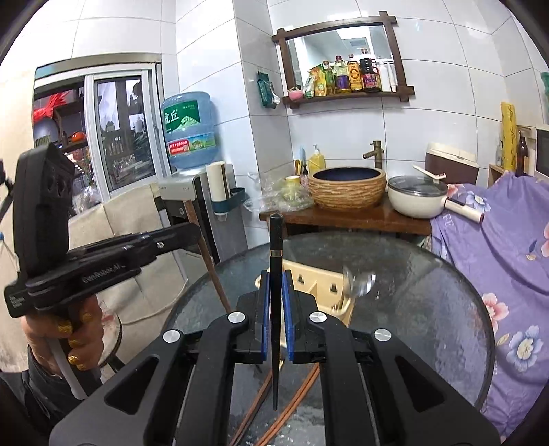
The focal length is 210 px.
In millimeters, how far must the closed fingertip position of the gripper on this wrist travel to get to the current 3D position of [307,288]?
230

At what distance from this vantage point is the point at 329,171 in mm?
1099

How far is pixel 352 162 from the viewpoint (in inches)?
45.39

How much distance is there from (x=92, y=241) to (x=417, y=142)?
1743 mm

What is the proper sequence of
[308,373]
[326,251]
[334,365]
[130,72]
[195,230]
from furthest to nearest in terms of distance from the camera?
[130,72] → [326,251] → [308,373] → [195,230] → [334,365]

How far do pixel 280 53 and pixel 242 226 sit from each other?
114.0 cm

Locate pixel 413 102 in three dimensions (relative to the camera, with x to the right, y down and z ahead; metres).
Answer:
(0.755, -0.642, 0.821)

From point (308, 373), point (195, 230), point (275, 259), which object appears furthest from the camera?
point (308, 373)

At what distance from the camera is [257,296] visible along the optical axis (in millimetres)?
94

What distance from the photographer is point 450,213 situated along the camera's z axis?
0.606 m

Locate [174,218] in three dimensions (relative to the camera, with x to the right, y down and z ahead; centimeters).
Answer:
(-54.4, -1.9, 106.7)

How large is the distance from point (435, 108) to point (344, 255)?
0.981m

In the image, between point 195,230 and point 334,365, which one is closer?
point 334,365

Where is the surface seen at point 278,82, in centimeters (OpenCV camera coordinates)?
(2.3, -84.9, 109.4)

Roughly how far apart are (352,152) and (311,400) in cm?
119.0

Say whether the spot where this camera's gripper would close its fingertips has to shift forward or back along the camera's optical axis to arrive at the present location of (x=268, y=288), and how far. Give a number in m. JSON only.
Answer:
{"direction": "back", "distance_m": 0.028}

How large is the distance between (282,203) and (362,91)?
2.421 feet

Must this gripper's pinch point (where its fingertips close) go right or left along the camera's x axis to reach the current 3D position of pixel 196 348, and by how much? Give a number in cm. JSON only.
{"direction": "left", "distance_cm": 3.0}

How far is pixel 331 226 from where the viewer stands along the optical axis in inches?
34.98

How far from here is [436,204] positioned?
0.628m

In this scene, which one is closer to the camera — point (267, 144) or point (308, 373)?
point (308, 373)

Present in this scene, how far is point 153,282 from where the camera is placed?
1036 mm

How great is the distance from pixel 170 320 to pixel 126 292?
700 millimetres

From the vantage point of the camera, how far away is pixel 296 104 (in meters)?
1.137

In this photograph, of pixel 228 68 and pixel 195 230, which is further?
pixel 228 68

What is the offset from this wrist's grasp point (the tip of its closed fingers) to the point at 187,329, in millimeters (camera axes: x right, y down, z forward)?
(-201, 213, 281)

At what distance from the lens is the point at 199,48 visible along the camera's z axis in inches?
33.64
